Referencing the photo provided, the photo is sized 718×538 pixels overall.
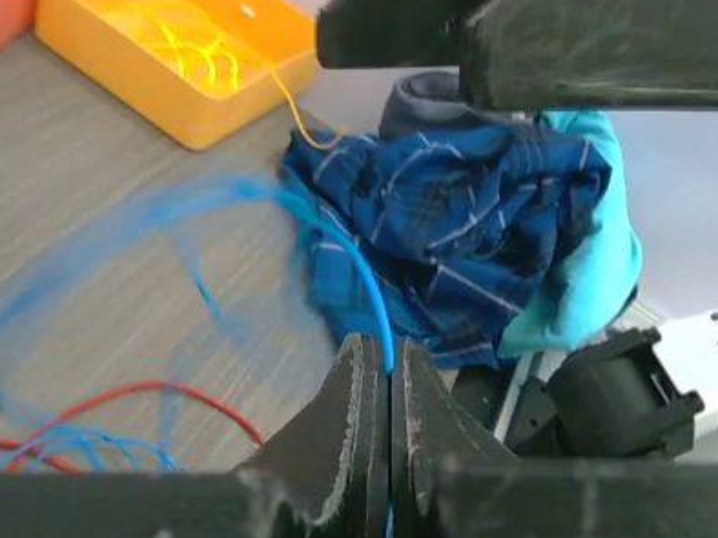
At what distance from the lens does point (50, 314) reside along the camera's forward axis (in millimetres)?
446

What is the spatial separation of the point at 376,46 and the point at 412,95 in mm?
446

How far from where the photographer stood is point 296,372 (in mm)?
495

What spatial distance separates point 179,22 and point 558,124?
0.386 m

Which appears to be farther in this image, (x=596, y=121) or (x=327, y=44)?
(x=596, y=121)

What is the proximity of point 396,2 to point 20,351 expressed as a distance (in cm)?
34.5

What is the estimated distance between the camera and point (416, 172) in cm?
58.1

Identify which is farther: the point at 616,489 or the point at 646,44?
the point at 646,44

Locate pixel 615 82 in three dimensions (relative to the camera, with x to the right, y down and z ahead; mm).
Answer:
(40, -29, 108)

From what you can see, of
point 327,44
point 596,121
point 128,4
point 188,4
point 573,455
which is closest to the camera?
point 327,44

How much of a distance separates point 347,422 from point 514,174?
46.9 centimetres

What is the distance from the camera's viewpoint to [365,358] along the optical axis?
0.411 ft

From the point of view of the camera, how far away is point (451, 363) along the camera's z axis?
55.8 centimetres

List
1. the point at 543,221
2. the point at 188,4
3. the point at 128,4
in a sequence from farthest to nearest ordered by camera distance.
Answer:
the point at 188,4 → the point at 128,4 → the point at 543,221

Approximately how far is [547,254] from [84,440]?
35.0cm

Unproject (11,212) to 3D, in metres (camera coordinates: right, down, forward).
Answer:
(-0.229, -0.037, 0.485)

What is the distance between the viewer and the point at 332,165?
1.950 feet

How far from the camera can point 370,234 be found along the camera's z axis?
1.895 ft

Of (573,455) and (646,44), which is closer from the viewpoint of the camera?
(646,44)

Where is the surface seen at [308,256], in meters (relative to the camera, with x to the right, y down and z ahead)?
(-0.039, -0.010, 0.578)

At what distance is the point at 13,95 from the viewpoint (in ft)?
1.834

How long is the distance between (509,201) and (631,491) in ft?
1.771

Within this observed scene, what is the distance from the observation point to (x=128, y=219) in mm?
523
